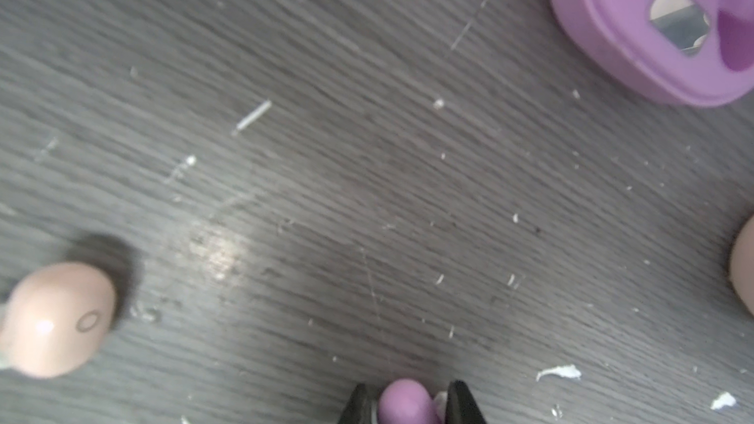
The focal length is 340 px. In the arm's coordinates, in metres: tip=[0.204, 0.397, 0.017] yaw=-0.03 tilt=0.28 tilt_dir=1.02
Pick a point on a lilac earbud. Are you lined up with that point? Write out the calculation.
Lilac earbud: pixel (408, 420)
Spot straight below the gripper: (408, 399)
Error right in the image: about -0.001 m
Error up in the image: about -0.003 m
Image right, in the arm's axes = (cos(yaw), sin(yaw)) = (cos(-0.03), sin(-0.03)) = (1.000, -0.030)
Image up, in the arm's axes = (-sin(yaw), cos(yaw)) = (0.030, 1.000)
Move = error right * image right + error up * image up = -0.001 * (1.000, -0.030) + (-0.003) * (0.030, 1.000) = (-0.001, -0.003) m
Target = tip + move = (0.204, 0.397) + (-0.001, -0.003) = (0.203, 0.394) m
Length of the move = sqrt((-0.001)^2 + (-0.003)^2) = 0.003 m
Lined up (within 0.02 m)? 0.003 < 0.02, so yes
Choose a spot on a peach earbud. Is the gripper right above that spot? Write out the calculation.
Peach earbud: pixel (40, 335)
Spot straight below the gripper: (408, 399)
Error right in the image: about -0.073 m
Error up in the image: about 0.033 m
Image right, in the arm's axes = (cos(yaw), sin(yaw)) = (cos(-0.03), sin(-0.03)) = (1.000, -0.030)
Image up, in the arm's axes = (-sin(yaw), cos(yaw)) = (0.030, 1.000)
Move = error right * image right + error up * image up = -0.073 * (1.000, -0.030) + 0.033 * (0.030, 1.000) = (-0.072, 0.035) m
Target = tip + move = (0.204, 0.397) + (-0.072, 0.035) = (0.132, 0.432) m
Length of the move = sqrt((-0.072)^2 + 0.035^2) = 0.080 m
Lined up (within 0.02 m)? 0.080 >= 0.02, so no
